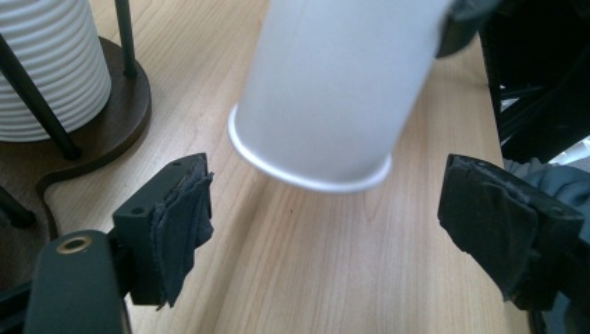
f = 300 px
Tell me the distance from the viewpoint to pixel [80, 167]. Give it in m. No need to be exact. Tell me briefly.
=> Roughly 0.16 m from the viewpoint.
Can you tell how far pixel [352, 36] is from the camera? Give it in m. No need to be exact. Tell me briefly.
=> Around 0.08 m.
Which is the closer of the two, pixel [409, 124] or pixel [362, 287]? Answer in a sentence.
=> Pixel [362, 287] sits closer.
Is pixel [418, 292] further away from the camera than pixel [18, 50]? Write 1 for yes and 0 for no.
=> 1
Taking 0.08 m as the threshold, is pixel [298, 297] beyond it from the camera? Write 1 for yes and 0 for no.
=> 1
